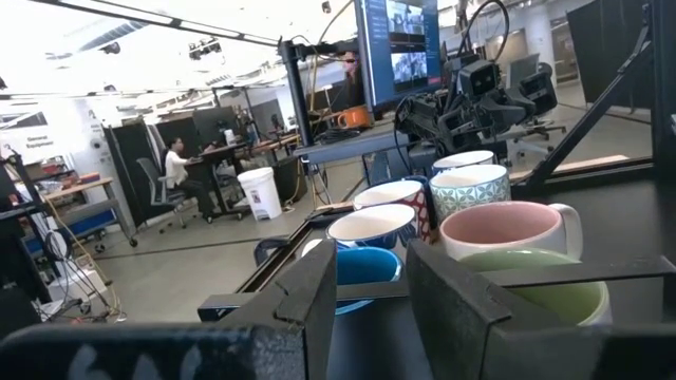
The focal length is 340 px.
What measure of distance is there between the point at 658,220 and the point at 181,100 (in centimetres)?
577.7

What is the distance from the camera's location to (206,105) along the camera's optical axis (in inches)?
209.75

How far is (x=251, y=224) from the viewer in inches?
169.46

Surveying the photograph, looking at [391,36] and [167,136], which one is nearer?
[391,36]

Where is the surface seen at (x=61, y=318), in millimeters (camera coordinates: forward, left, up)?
(2736, 2257, -1010)

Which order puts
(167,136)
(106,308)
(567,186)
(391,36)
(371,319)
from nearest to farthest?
(371,319)
(567,186)
(391,36)
(106,308)
(167,136)

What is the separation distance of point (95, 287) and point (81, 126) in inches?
103.72

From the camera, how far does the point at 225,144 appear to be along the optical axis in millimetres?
4979

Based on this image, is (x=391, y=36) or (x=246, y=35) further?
(x=246, y=35)

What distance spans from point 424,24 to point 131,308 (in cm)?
303.3

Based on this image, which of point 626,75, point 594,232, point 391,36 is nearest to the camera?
point 594,232

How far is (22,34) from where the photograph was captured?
13.425 feet

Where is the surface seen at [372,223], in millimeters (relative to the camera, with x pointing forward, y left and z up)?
(326, -30, -28)

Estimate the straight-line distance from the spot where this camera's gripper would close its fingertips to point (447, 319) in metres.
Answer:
0.039

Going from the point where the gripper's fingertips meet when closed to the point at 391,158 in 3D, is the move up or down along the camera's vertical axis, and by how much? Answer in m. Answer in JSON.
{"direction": "up", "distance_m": 0.138}

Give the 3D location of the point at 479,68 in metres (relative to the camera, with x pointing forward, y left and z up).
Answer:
(0.535, -0.217, 0.197)

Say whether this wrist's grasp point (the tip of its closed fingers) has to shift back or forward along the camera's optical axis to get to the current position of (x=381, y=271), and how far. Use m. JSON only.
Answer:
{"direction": "forward", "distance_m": 0.145}

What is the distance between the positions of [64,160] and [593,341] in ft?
18.719

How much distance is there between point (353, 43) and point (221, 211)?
425.3 centimetres

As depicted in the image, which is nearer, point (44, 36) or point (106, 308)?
point (106, 308)

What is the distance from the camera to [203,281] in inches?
118.03

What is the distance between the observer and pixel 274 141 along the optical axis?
4.713 m

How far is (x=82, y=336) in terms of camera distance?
35 mm

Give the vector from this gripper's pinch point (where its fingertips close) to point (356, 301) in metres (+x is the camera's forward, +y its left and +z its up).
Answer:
(0.086, 0.001, -0.043)

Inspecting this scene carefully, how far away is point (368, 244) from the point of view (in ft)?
0.937

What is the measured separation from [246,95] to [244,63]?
0.512m

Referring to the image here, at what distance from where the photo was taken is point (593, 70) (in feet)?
11.806
